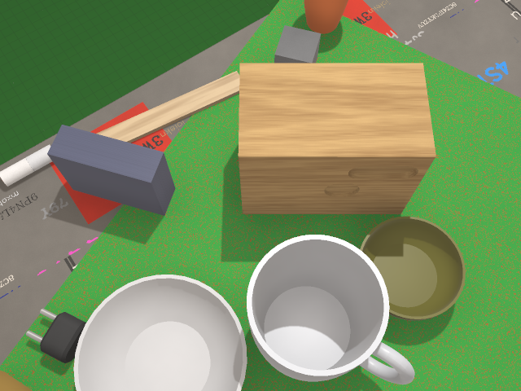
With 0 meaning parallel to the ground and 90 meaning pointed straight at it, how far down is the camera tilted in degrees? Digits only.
66
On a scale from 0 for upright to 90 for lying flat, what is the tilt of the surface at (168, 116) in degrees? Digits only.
90
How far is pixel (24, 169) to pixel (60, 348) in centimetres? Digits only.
17
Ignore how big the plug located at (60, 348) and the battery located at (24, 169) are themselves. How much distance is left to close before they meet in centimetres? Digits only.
12
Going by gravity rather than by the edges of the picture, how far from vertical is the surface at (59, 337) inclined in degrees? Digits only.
90
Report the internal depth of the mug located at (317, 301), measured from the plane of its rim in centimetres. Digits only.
9
